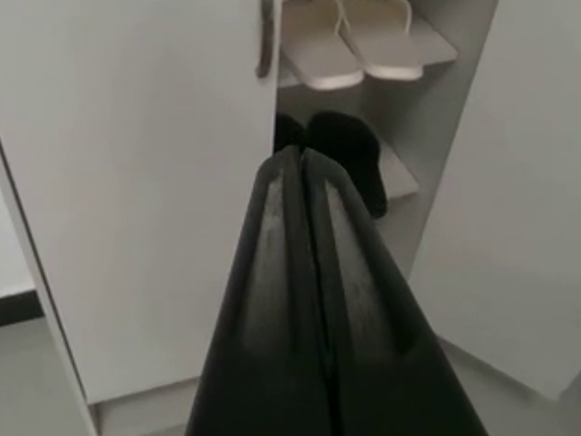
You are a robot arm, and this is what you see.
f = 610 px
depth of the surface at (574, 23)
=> 0.522 m
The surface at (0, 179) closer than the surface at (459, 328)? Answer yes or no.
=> yes
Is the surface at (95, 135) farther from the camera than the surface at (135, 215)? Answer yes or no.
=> no
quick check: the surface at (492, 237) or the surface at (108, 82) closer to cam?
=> the surface at (108, 82)
